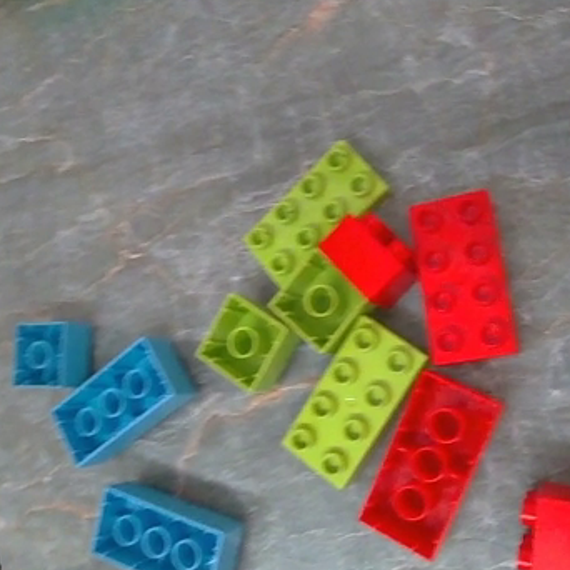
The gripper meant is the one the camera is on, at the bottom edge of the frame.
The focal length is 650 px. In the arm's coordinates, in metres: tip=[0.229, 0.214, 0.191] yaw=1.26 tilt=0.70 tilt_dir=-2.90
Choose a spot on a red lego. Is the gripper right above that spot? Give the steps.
Red lego: at (444, 432)
Going straight down, the gripper lands at: (489, 448)
Offset right in the picture ≈ -0.016 m
Offset up in the picture ≈ 0.005 m
Picture right, in the arm's axes = (cos(yaw), sin(yaw)) = (cos(1.26), sin(1.26)) = (0.306, 0.952)
Picture up, in the arm's axes = (-sin(yaw), cos(yaw)) = (-0.952, 0.306)
Move = offset right × picture right + offset up × picture up = -0.016 × (0.306, 0.952) + 0.005 × (-0.952, 0.306) = (-0.010, -0.014) m
Goal = tip + move = (0.229, 0.214) + (-0.010, -0.014) = (0.219, 0.200) m
Distance to move = √((-0.010)² + (-0.014)²) = 0.017 m
Lined up (within 0.02 m)? 0.017 < 0.02, so yes
